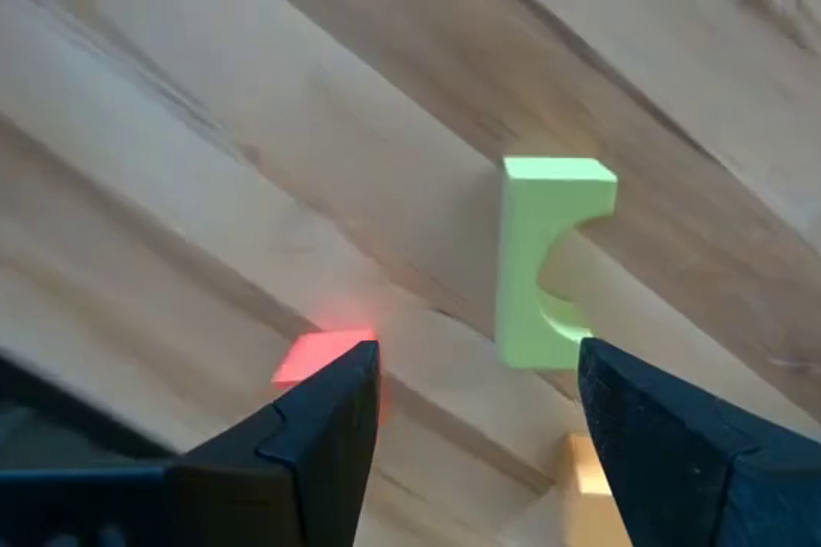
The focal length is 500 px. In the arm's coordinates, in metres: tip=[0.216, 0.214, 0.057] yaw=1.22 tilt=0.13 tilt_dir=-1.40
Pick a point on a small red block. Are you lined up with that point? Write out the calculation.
Small red block: pixel (312, 354)
Going straight down, the gripper lands at: (491, 248)
Offset right in the image ≈ -0.061 m
Offset up in the image ≈ -0.035 m
Image right, in the arm's axes = (cos(yaw), sin(yaw)) = (cos(1.22), sin(1.22)) = (0.344, 0.939)
Image up, in the arm's axes = (-sin(yaw), cos(yaw)) = (-0.939, 0.344)
Move = offset right × image right + offset up × image up = -0.061 × (0.344, 0.939) + (-0.035) × (-0.939, 0.344) = (0.012, -0.069) m
Goal = tip + move = (0.216, 0.214) + (0.012, -0.069) = (0.228, 0.145) m
Distance to move = √(0.012² + (-0.069)²) = 0.070 m
Lined up (within 0.02 m)? 0.070 ≥ 0.02, so no
